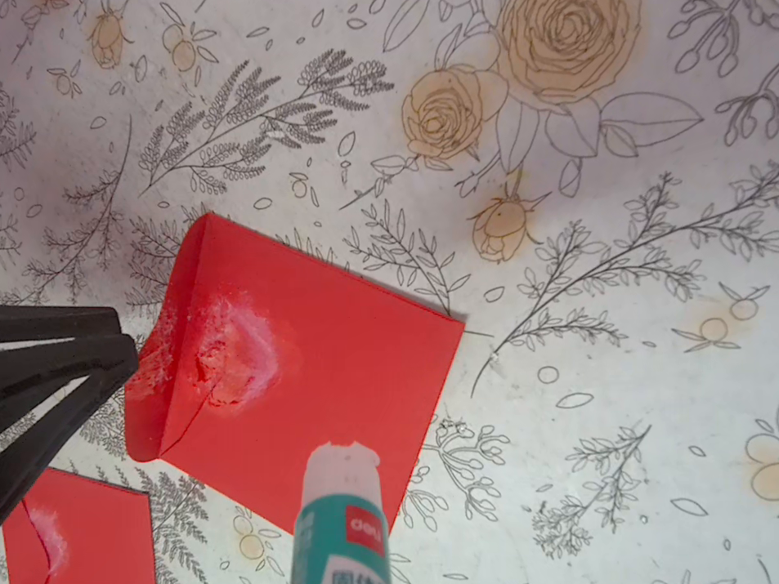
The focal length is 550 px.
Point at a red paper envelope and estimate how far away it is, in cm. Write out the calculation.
Location: (290, 357)
Edges: (152, 333), (422, 442)
Span in pixels = sqrt((422 - 152)^2 + (442 - 333)^2) = 291 px
Real span ≈ 11.7 cm
Depth = focal length * real span / span in pixels = 550 * 11.7 / 291 = 22.1 cm
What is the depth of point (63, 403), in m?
0.182
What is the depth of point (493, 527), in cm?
19.6
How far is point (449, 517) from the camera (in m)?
0.201
